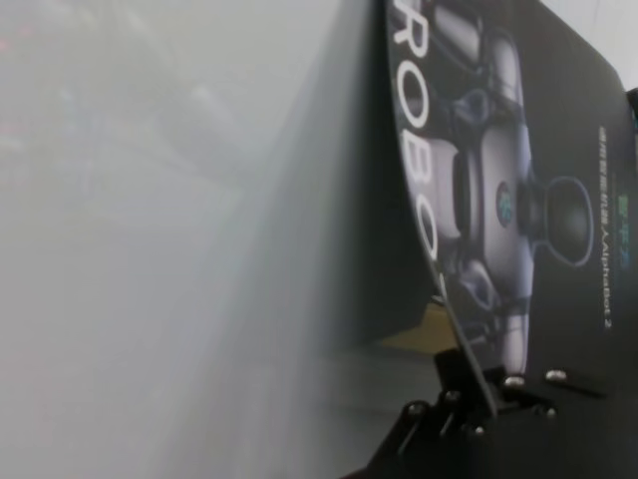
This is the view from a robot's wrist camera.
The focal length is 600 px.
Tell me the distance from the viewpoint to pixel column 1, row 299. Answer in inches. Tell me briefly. Approximately 7.5 in.
